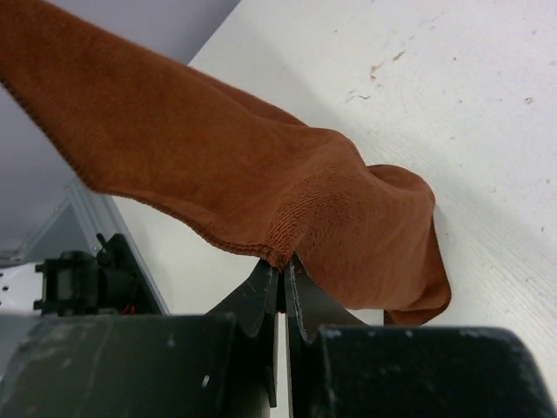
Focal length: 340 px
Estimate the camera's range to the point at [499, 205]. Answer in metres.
0.363
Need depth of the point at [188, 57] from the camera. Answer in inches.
25.7
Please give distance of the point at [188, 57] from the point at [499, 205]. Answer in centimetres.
58.6
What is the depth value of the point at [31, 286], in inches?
16.7
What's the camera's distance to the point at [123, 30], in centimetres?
55.6
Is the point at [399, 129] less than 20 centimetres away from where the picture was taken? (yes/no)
No.
